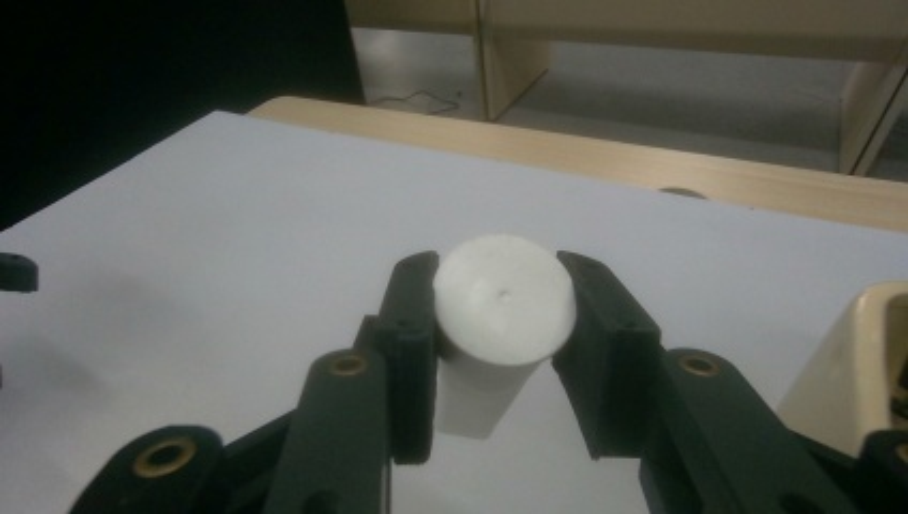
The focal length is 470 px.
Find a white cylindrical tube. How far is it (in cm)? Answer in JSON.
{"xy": [506, 305], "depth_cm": 8.6}
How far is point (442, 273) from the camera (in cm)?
9.0
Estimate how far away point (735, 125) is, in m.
1.672
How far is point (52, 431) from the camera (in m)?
0.266
